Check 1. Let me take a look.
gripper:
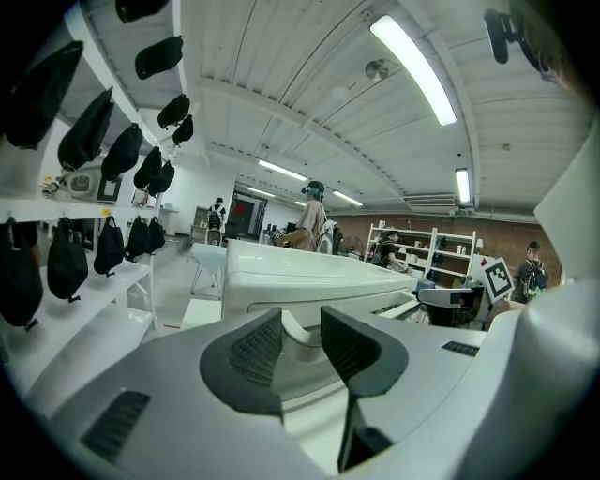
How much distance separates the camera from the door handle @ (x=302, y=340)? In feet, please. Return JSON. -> {"estimate_ft": 0.3}
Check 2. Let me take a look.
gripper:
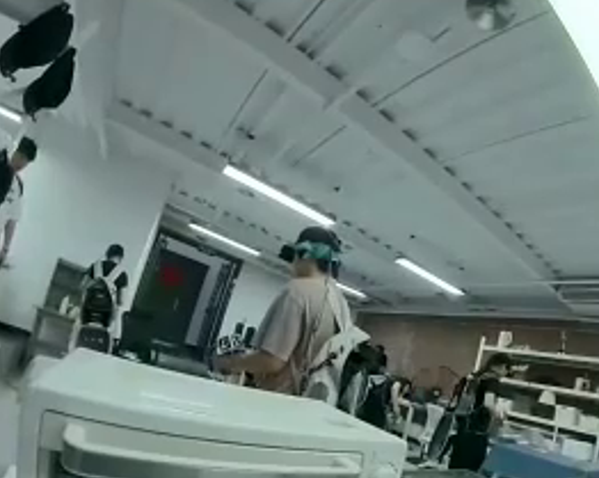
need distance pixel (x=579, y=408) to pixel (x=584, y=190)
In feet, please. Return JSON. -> {"estimate_ft": 8.5}
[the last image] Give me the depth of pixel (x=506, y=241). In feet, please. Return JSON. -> {"estimate_ft": 10.2}
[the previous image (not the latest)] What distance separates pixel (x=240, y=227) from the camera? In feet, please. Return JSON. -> {"estimate_ft": 15.6}
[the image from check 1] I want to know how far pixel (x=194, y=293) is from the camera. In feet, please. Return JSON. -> {"estimate_ft": 5.5}
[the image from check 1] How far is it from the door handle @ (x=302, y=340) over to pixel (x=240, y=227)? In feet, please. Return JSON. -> {"estimate_ft": 16.8}
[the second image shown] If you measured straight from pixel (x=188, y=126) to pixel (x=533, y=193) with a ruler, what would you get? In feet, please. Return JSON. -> {"estimate_ft": 11.4}
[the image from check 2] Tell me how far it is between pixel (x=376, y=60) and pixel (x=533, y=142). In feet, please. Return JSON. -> {"estimate_ft": 3.9}
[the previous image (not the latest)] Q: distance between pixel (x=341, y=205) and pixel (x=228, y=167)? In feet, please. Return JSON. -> {"estimate_ft": 12.8}
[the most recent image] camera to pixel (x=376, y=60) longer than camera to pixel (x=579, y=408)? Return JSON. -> {"estimate": false}
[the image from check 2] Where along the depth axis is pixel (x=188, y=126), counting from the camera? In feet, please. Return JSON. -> {"estimate_ft": 12.9}
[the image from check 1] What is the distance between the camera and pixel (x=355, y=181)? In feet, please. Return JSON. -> {"estimate_ft": 11.8}
